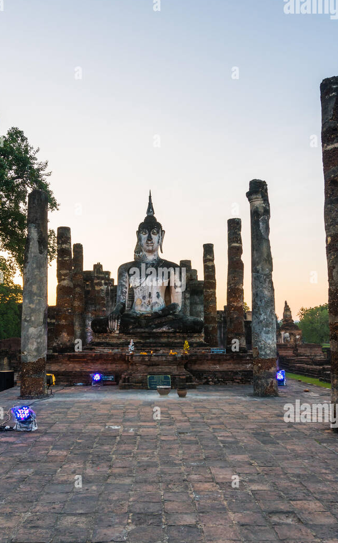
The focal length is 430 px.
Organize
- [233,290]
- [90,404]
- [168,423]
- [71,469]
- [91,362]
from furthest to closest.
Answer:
[233,290] → [91,362] → [90,404] → [168,423] → [71,469]

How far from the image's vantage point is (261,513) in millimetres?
3450

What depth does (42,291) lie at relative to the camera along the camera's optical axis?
33.4ft

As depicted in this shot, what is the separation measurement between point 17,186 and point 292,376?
44.4ft

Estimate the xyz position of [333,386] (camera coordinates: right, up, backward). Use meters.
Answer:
(2.64, -1.86, -6.90)

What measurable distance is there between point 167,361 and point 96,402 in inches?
137

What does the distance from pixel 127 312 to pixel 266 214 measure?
7.70 meters

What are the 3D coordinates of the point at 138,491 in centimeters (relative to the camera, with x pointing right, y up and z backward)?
(-28, -207, -390)

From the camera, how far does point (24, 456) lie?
16.5 ft

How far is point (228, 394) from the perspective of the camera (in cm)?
1079

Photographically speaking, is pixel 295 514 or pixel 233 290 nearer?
pixel 295 514

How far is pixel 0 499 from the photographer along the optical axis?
3726 millimetres

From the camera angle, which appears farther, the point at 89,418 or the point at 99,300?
the point at 99,300

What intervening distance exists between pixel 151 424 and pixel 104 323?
9.60m

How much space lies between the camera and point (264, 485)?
410 cm

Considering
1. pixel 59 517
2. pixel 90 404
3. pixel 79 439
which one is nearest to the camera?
pixel 59 517

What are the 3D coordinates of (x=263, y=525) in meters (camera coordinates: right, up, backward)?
(0.73, -1.97, -3.23)

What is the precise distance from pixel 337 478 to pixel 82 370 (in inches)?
395

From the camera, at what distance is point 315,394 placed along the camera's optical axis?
10543 millimetres

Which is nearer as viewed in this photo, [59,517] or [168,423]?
[59,517]

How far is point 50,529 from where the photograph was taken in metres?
3.12

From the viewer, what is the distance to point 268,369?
33.9ft

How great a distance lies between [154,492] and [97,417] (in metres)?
3.78
